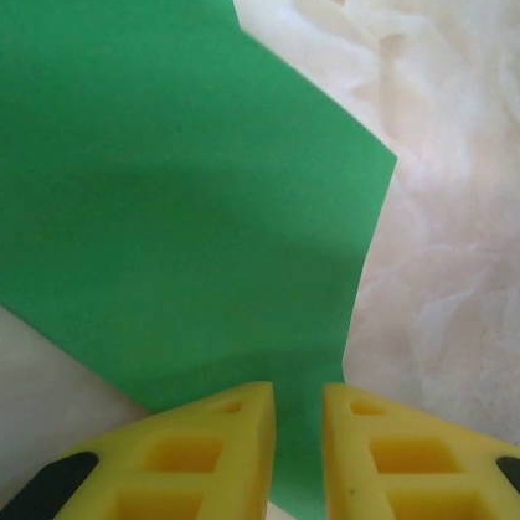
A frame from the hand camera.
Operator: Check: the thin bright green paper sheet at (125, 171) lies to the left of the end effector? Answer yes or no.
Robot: yes
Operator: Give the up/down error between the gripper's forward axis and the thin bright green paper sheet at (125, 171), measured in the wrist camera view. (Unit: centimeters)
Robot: Offset is 4.7 cm up.
